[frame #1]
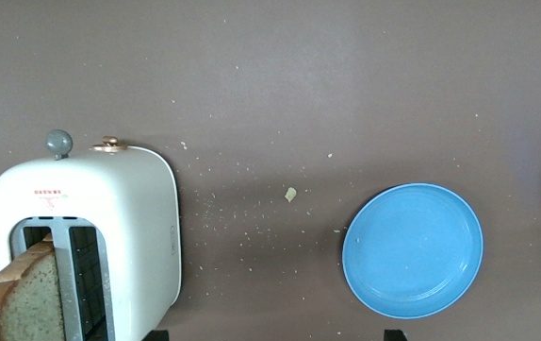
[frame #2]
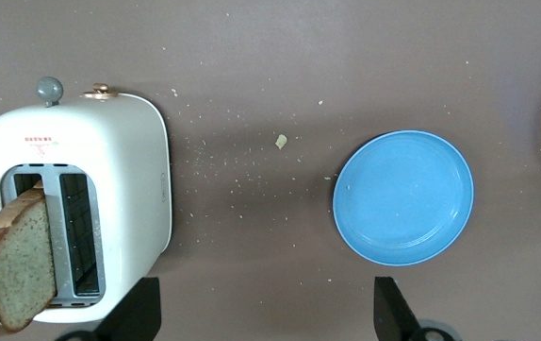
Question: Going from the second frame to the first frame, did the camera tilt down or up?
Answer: up

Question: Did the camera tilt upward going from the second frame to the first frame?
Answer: yes

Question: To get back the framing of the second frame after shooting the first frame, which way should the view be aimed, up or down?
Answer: down

